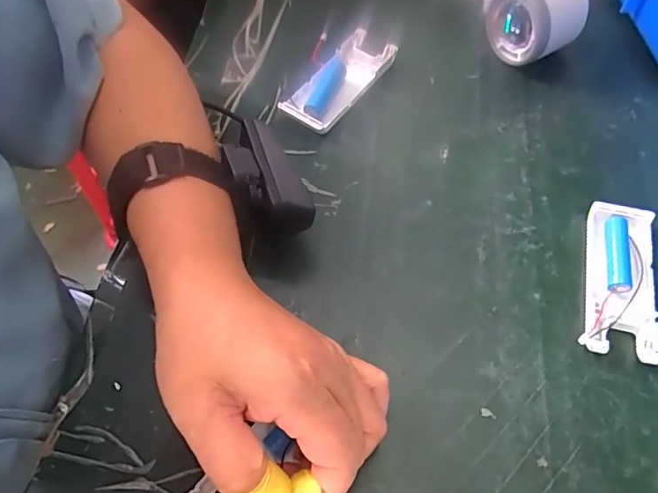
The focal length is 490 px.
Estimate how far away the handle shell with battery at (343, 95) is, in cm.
38.1
